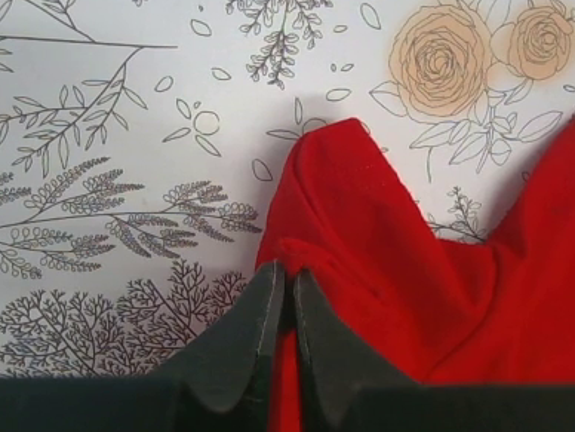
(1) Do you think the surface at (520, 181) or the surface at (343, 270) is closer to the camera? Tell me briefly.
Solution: the surface at (343, 270)
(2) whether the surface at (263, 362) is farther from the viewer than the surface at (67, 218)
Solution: No.
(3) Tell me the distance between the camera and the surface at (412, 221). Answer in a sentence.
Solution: The surface at (412, 221) sits about 17.9 centimetres away.
